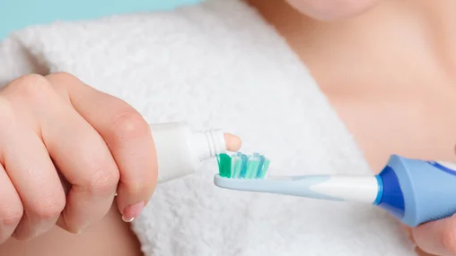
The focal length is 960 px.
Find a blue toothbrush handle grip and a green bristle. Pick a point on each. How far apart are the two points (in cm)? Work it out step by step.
Blue toothbrush handle grip: at (432, 188), depth ≈ 45.1 cm
Green bristle: at (242, 166), depth ≈ 43.2 cm
Offset across the image ≈ 8.9 cm
Depth offset = 45.1 - 43.2 = 1.9 cm
Total distance = √(offset across the image² + depth offset²) = √(8.9² + 1.9²) = 9.1 cm
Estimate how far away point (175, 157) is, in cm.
39.6
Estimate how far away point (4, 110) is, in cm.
38.3
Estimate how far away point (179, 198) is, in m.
0.501
